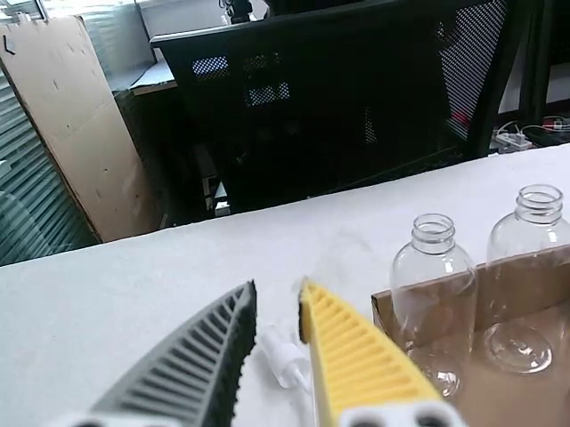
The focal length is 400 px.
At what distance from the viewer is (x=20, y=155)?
3.204 feet

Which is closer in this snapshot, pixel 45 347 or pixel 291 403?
pixel 291 403

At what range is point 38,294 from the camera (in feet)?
1.328

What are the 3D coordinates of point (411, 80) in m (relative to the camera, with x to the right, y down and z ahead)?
(0.175, -0.187, 0.559)

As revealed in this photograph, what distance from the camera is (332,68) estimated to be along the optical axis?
52.3 cm

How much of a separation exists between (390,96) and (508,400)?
1.458ft

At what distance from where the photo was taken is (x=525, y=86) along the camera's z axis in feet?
6.175

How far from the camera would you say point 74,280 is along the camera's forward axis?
0.415 meters

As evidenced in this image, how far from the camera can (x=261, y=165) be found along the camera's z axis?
2.124 ft

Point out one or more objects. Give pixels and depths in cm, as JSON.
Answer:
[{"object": "cardboard box", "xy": [380, 312], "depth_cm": 24.4}]

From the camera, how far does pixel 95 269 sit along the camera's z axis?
426 mm

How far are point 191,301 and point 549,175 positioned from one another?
0.371 metres

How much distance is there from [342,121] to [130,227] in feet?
3.107

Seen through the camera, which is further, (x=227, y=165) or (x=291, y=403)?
(x=227, y=165)

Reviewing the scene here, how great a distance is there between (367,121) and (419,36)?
0.133 m

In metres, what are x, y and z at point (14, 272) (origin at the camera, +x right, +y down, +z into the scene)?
(-0.304, 0.064, 0.452)

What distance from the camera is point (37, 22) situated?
101.5cm

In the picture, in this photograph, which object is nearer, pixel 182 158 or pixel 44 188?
pixel 44 188
